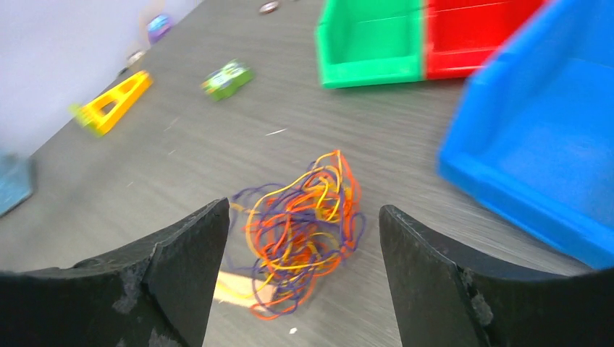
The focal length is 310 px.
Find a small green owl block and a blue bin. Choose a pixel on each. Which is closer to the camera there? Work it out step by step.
Small green owl block: at (224, 81), depth ≈ 47.9 cm
Blue bin: at (527, 152), depth ≈ 30.0 cm
Depths: 30.0 < 47.9
Answer: blue bin
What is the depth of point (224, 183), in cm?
38.9
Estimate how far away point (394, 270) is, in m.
0.123
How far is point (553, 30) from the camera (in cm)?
25.7
